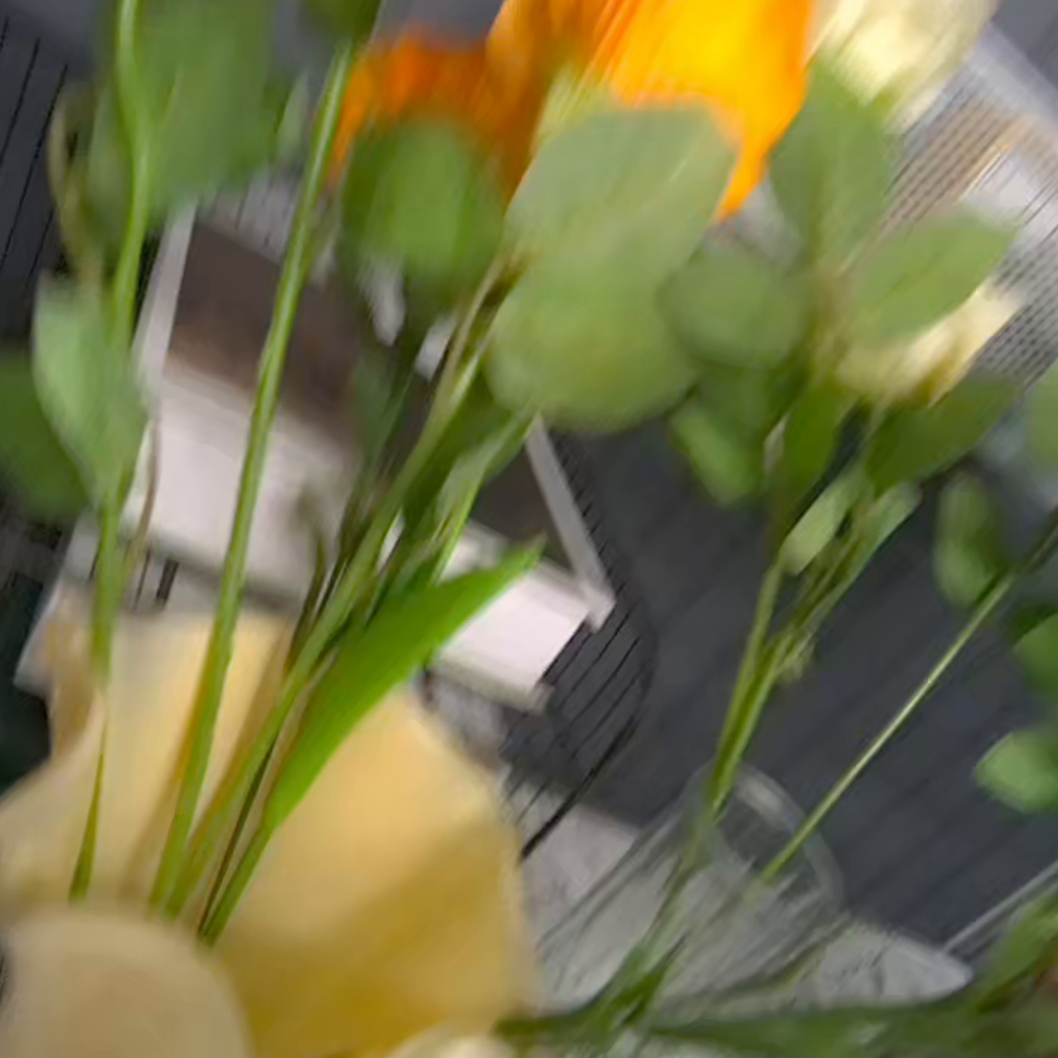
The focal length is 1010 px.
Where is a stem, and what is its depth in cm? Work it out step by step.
Location: (336, 78)
Endpoints: (167, 891), (341, 50)
Size in the image = sqrt((341 - 167)^2 + (891 - 50)^2) = 859 px
Actual size: about 20.4 cm
Depth = focal length * actual size / size in the image = 1010 * 20.4 / 859 = 24.0 cm
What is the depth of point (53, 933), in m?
0.191
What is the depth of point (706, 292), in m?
0.352
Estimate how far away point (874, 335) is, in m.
0.339
